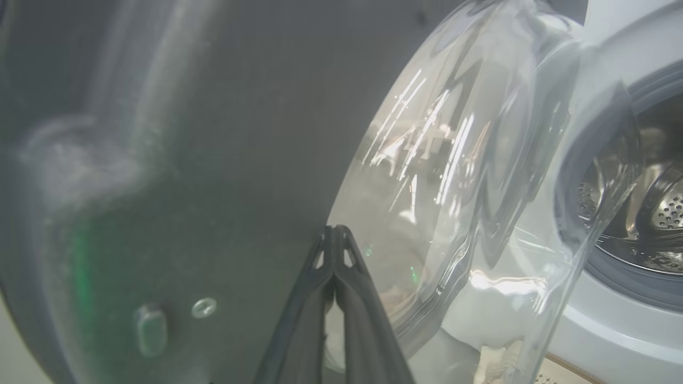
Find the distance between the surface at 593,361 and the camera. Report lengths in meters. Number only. 0.40
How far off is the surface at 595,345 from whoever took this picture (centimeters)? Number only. 39
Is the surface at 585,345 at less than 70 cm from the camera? Yep.
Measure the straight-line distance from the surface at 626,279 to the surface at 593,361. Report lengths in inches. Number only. 6
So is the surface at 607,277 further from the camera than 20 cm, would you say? Yep.
